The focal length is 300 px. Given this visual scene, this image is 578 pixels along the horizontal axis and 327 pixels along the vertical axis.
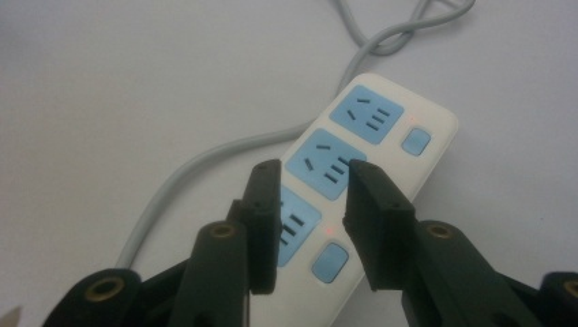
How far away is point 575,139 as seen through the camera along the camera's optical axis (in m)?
0.194

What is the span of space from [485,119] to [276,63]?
6.30 inches

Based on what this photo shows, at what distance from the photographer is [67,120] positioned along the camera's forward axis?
22.5 centimetres

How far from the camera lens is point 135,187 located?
0.195 metres

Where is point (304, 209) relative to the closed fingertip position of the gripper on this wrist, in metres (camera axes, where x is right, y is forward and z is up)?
(-0.001, 0.039, -0.017)

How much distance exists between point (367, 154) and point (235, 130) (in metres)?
0.097

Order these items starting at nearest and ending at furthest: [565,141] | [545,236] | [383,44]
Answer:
[545,236]
[565,141]
[383,44]

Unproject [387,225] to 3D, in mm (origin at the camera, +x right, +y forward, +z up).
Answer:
(24, 71, -15)

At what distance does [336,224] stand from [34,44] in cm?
31.4

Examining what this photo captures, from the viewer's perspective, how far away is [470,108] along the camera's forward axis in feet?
0.689

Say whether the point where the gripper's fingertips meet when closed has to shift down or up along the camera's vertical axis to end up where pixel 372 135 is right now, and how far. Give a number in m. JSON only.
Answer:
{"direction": "up", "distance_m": 0.022}

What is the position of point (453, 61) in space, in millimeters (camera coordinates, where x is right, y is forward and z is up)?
(129, 231, 79)

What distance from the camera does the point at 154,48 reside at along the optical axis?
256 millimetres

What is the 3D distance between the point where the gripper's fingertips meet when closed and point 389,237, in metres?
0.045

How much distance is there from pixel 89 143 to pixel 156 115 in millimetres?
51

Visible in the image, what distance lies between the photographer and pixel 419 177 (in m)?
0.156

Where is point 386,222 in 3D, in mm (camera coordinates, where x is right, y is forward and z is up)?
(24, 71, -14)

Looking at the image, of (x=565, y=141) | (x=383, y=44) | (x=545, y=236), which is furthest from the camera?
(x=383, y=44)

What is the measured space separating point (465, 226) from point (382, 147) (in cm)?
6.9

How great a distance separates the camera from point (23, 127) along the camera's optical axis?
22.4 cm

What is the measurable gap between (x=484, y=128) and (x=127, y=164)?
0.247m

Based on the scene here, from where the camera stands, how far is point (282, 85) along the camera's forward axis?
0.753ft

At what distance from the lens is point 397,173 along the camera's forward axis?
15.8 centimetres

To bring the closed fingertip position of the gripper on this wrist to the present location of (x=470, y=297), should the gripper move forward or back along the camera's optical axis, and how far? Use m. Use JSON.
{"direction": "back", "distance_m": 0.061}

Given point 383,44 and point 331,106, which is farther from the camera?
point 383,44

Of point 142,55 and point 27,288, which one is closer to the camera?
point 27,288
